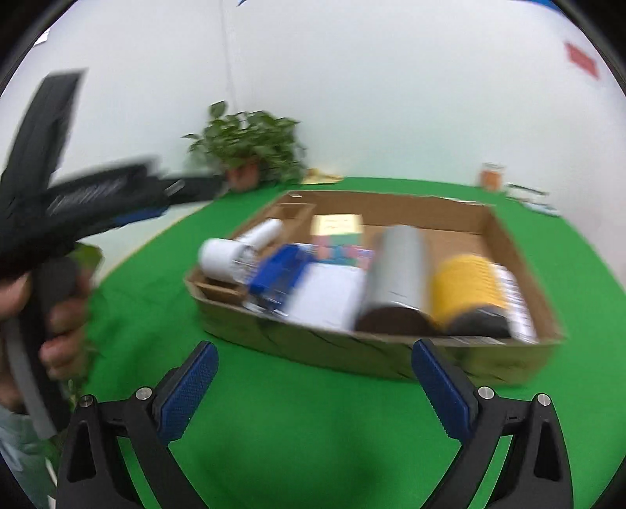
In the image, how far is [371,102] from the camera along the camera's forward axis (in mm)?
709

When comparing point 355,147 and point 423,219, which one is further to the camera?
point 355,147

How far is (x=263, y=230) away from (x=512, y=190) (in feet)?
2.834

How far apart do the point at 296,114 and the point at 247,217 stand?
505mm

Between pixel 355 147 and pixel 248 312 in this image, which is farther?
pixel 355 147

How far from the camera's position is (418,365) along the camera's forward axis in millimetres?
98

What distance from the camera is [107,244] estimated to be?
0.533 m

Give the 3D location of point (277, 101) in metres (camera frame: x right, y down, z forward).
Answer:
(-0.144, -0.695, 0.810)

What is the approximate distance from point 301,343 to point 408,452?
0.496ft

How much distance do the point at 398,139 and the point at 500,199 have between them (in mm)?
428

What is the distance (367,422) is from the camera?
193 mm

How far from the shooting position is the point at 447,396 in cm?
7.0

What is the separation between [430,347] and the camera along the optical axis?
94mm

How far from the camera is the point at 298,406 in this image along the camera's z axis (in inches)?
8.52

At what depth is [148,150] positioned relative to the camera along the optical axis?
595 mm

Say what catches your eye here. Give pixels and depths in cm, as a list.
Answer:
- box (351, 352): 21.4 cm

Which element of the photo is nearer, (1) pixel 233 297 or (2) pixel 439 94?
(1) pixel 233 297

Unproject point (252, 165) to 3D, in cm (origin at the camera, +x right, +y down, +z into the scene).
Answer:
(-22.8, -40.7, 84.8)
